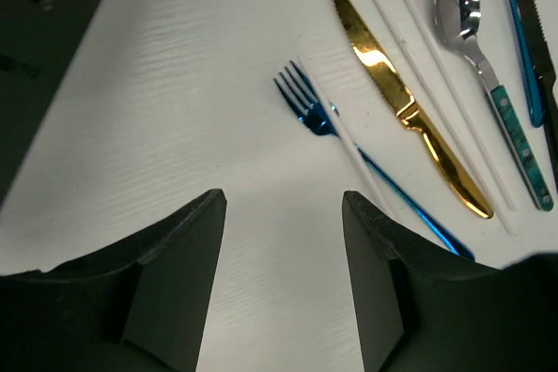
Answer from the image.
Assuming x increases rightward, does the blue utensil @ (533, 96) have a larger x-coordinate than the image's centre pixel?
Yes.
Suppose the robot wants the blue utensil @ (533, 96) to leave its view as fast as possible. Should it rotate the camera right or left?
Left.
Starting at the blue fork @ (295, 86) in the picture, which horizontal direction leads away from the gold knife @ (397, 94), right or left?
Left.
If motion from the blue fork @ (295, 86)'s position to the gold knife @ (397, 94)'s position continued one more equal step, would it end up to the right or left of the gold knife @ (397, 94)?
Right.
